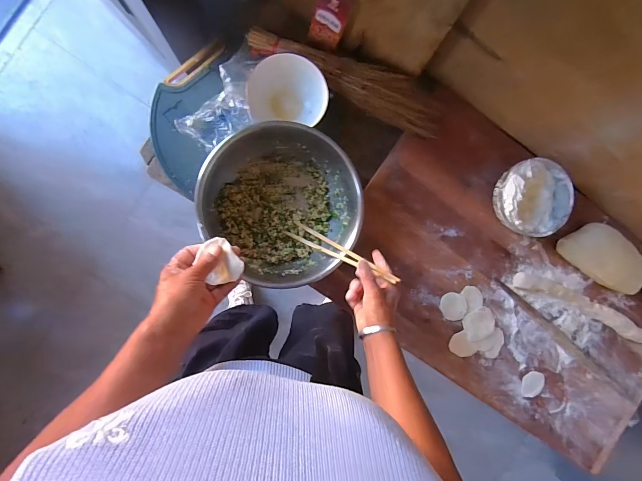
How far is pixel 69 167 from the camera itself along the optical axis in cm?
114.8

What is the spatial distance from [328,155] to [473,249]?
0.360 metres

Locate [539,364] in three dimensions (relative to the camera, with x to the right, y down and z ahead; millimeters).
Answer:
(469, 266, 727)

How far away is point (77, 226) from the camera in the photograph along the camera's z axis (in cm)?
116.0

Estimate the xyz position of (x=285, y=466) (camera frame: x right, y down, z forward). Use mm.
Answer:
(-22, 138, 207)

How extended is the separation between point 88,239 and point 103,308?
0.864ft

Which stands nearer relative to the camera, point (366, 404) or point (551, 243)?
point (366, 404)

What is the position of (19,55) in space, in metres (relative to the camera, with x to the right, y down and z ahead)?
(-1.011, -0.618, 1.133)

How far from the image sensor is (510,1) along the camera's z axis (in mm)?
516

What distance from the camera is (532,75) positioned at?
0.584 metres

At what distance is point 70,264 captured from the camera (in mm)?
1208

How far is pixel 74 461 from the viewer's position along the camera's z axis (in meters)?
0.183

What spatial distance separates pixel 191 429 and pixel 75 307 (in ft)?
4.343

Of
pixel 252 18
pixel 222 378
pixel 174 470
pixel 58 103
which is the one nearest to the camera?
pixel 174 470

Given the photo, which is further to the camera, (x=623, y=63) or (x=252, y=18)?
(x=252, y=18)

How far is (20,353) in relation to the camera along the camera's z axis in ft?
3.943

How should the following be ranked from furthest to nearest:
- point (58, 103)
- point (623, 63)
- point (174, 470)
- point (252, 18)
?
1. point (58, 103)
2. point (252, 18)
3. point (623, 63)
4. point (174, 470)

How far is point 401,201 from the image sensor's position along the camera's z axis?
2.201 feet

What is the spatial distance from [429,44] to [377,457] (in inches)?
23.82

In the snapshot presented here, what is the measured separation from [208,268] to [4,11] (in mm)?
1385

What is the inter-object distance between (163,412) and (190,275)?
194 millimetres

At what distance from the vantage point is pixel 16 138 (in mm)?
1137

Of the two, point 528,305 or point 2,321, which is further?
point 2,321
